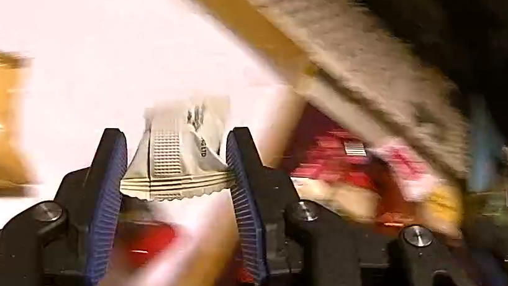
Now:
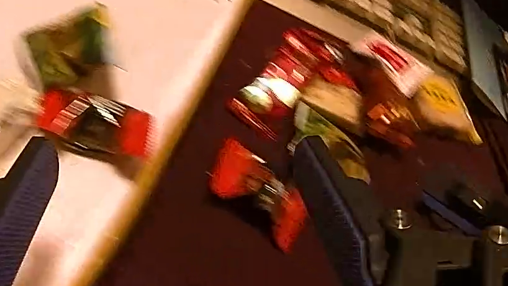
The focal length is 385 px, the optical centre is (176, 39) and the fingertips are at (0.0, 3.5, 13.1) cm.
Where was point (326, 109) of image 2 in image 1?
[347, 208]
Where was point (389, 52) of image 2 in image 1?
[406, 158]
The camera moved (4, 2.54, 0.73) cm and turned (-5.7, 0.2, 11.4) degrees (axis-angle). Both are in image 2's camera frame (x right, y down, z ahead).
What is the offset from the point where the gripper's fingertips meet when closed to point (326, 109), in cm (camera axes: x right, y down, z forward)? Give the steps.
In image 1: (347, 208)
Lens distortion: too large to triangulate
Estimated depth ≈ 24.9 cm
Right of the camera ≈ 10.4 cm
Down from the camera ≈ 4.8 cm
Offset = (right, down, depth) − fingertips = (10.4, 4.8, 24.9) − (0.0, 3.5, 13.1) = (10.4, 1.3, 11.8) cm
Would closing now pinch that exact spot? no
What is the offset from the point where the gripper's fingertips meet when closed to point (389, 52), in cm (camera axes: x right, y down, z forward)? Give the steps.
In image 1: (406, 158)
Lens distortion: too large to triangulate
Estimated depth ≈ 30.3 cm
Right of the camera ≈ 18.8 cm
Down from the camera ≈ 1.1 cm
Offset = (right, down, depth) − fingertips = (18.8, 1.1, 30.3) − (0.0, 3.5, 13.1) = (18.8, -2.4, 17.2) cm
Would closing now pinch that exact spot? no
